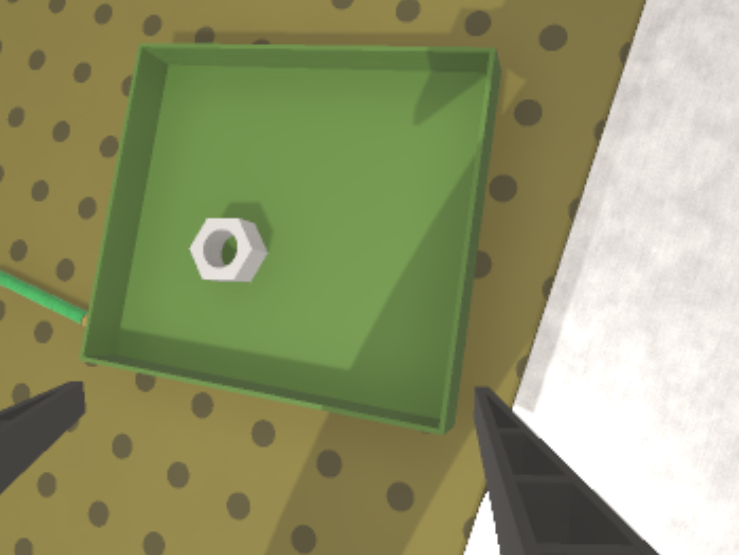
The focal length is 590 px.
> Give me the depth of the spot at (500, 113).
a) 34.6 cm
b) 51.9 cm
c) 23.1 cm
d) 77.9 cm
a
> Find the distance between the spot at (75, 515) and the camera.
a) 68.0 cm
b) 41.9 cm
b
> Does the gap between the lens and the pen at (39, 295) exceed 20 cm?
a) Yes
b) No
a
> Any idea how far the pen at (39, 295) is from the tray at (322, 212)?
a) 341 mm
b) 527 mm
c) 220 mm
c
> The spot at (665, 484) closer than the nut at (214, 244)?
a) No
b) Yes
a
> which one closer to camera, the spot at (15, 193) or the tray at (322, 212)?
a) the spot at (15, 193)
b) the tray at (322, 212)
b
